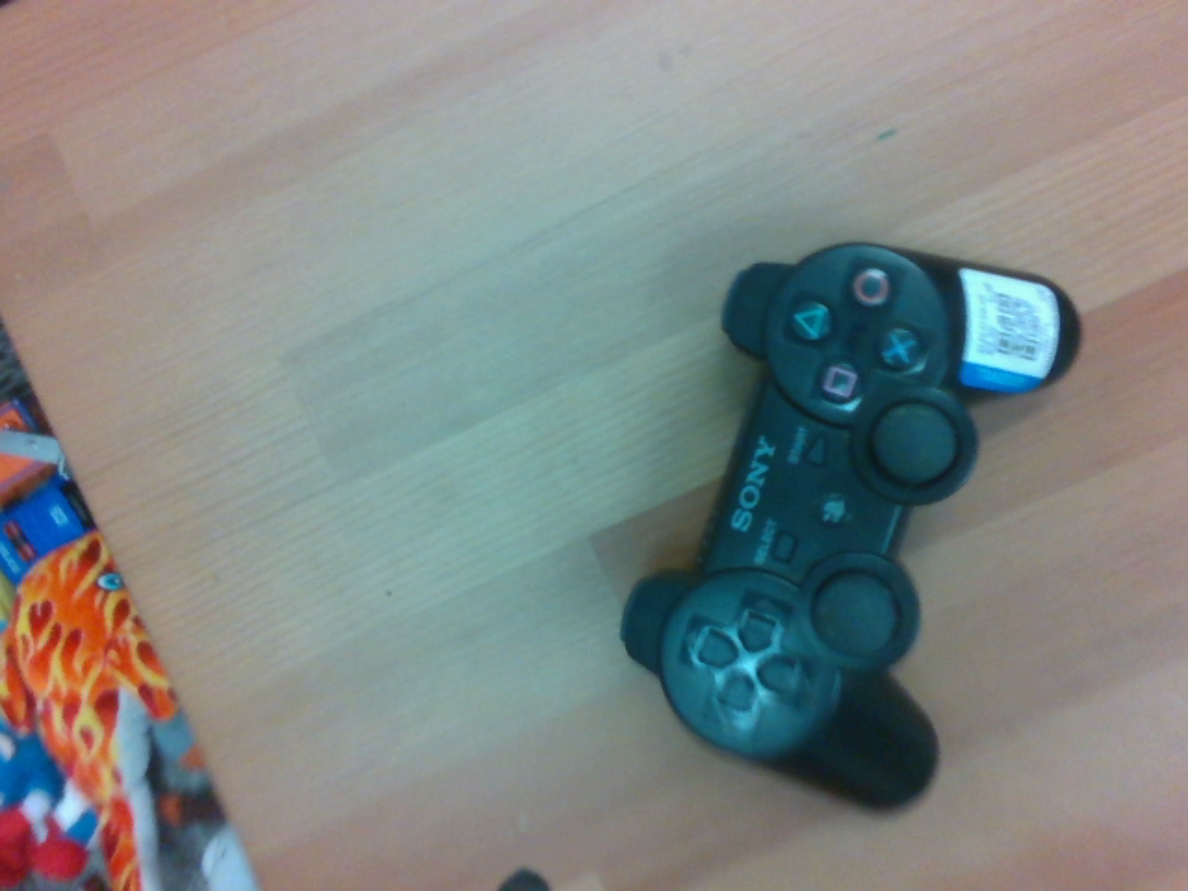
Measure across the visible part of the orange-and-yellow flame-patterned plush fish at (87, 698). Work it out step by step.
True size ≈ 20.1 cm
Edges: (28, 574), (157, 844)
Size in the image = sqrt((157 - 28)^2 + (844 - 574)^2) = 299 px
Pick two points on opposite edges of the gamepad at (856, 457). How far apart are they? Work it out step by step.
True size ≈ 13.4 cm
Edges: (754, 758), (926, 254)
Size in the image = sqrt((926 - 754)^2 + (758 - 254)^2) = 533 px
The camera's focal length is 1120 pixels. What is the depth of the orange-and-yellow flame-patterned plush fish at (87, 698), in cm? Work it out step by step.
Depth = focal length * true size / size in the image = 1120 * 20.1 / 299 = 75.3 cm
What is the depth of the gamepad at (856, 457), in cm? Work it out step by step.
Depth = focal length * true size / size in the image = 1120 * 13.4 / 533 = 28.2 cm
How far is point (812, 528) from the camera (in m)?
0.28
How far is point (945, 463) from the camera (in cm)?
27.5
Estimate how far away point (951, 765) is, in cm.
32.3
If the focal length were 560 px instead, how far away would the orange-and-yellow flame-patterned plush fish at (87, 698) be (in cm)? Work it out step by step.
Depth = focal length * true size / size in the image = 560 * 20.1 / 299 = 37.6 cm
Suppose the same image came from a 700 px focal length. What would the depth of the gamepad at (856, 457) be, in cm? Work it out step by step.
Depth = focal length * true size / size in the image = 700 * 13.4 / 533 = 17.6 cm
